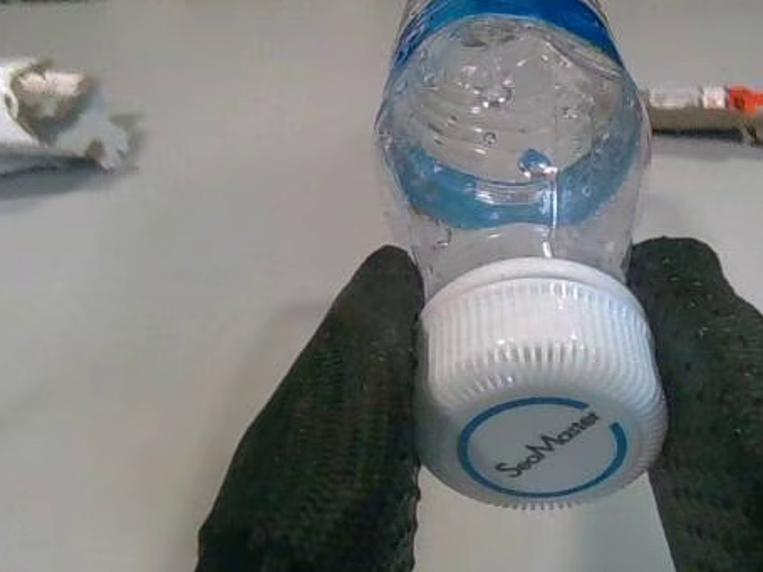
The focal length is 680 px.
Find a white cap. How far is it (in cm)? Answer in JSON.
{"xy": [540, 405], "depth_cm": 7.2}
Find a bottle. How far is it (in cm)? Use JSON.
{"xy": [515, 135], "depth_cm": 10.6}
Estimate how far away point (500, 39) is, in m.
0.118
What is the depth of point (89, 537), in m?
0.159
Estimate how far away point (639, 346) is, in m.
0.075
